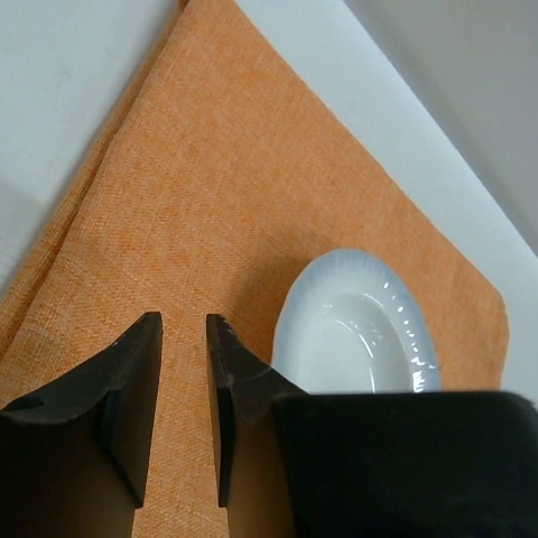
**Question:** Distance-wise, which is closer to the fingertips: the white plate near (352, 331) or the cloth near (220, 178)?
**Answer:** Pretty sure it's the cloth.

